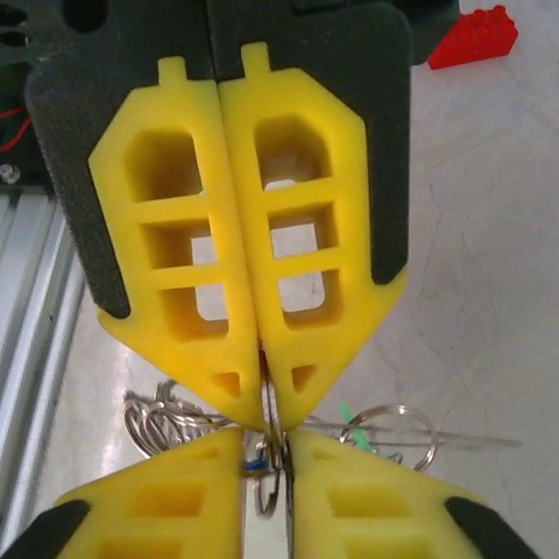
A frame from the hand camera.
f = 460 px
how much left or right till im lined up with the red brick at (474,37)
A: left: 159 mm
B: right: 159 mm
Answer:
B
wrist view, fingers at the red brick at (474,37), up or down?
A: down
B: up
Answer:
B
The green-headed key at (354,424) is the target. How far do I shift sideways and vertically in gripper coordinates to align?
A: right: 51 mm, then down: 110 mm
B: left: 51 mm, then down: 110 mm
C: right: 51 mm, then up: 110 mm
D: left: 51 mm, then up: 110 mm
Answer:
A
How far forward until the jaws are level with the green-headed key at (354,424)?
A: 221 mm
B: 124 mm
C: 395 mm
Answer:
B
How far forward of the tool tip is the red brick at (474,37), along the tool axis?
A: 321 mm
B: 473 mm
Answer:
A
